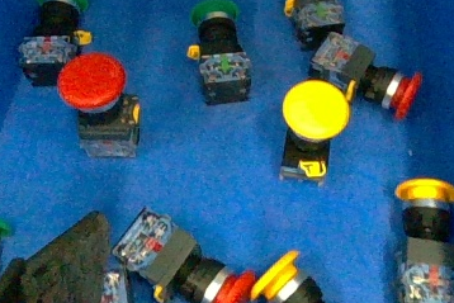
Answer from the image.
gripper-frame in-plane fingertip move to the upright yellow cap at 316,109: Right: 2.2 cm, then down: 7.8 cm.
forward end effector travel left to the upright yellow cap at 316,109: 19.0 cm.
